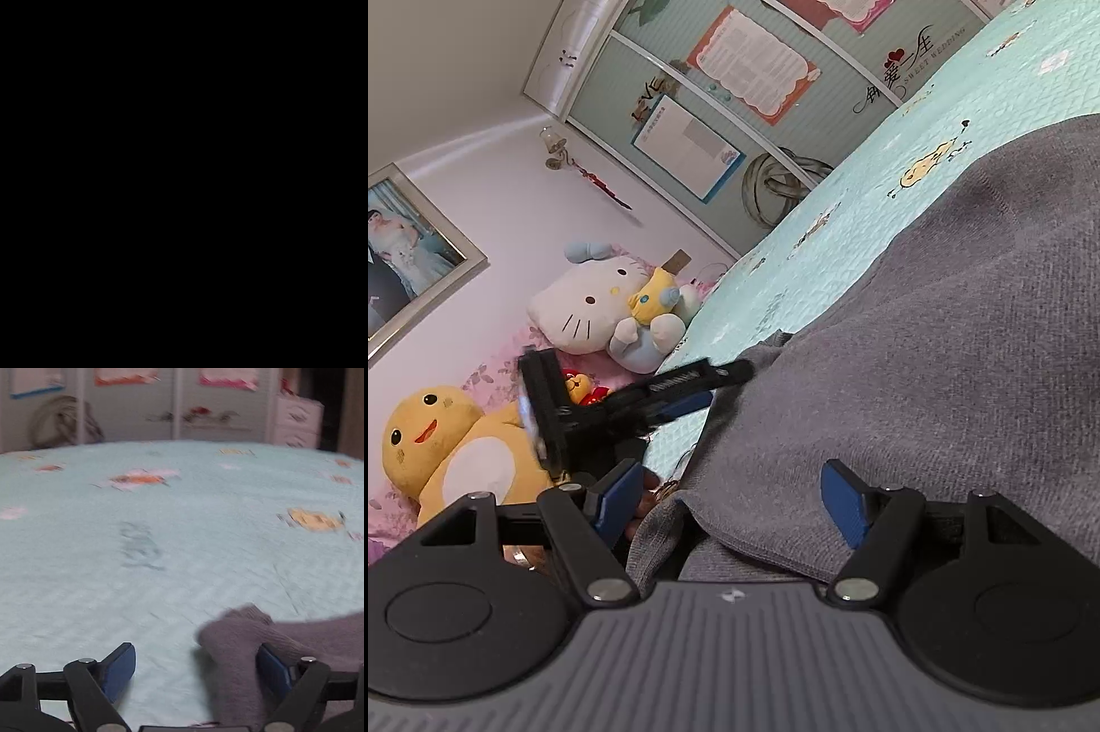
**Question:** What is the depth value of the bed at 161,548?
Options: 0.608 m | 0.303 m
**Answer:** 0.303 m

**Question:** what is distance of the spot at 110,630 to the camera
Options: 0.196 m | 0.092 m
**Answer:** 0.196 m

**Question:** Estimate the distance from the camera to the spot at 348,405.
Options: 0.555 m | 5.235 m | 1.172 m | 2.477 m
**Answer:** 2.477 m

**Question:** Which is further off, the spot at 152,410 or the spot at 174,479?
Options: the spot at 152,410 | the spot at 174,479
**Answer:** the spot at 152,410

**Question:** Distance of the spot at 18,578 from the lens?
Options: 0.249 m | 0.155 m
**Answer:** 0.249 m

